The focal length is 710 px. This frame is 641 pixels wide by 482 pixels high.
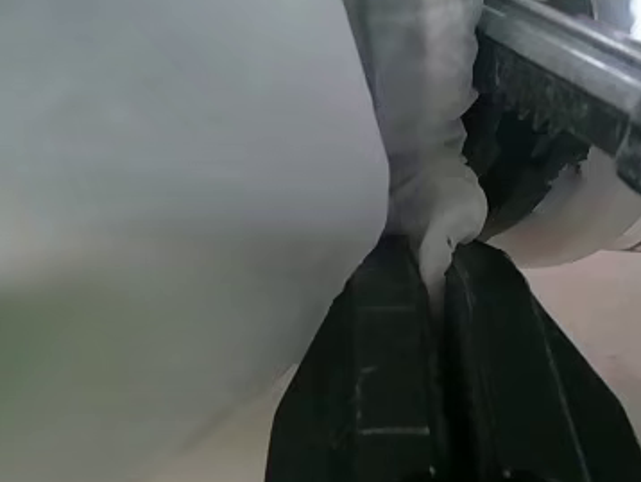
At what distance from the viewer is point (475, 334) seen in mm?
67

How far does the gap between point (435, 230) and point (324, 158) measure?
0.016 meters

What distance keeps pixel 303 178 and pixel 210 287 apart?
0.049ft

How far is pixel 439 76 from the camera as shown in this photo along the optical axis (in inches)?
3.13

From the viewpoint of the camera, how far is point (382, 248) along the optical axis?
0.080 metres

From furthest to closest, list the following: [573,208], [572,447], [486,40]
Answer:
[573,208], [486,40], [572,447]

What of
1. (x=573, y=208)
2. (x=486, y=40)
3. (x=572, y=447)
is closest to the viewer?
(x=572, y=447)

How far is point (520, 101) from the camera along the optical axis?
0.083 m

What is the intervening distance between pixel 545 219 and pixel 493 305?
5.2 cm

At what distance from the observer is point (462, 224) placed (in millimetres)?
82

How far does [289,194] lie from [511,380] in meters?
0.028

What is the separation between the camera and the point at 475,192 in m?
0.084

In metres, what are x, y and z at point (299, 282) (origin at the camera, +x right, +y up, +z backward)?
(-0.002, -0.005, -0.079)

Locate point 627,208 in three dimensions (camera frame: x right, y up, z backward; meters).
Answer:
(0.054, 0.006, -0.122)

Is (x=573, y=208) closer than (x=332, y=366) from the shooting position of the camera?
No

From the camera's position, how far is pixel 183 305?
0.074 m

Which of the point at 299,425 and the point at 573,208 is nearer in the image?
the point at 299,425

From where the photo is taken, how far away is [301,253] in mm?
76

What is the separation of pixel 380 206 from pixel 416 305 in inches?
0.54

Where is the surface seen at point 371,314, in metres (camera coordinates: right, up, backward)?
(0.005, -0.007, -0.069)

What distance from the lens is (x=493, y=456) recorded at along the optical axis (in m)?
0.059

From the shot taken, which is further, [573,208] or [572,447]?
[573,208]
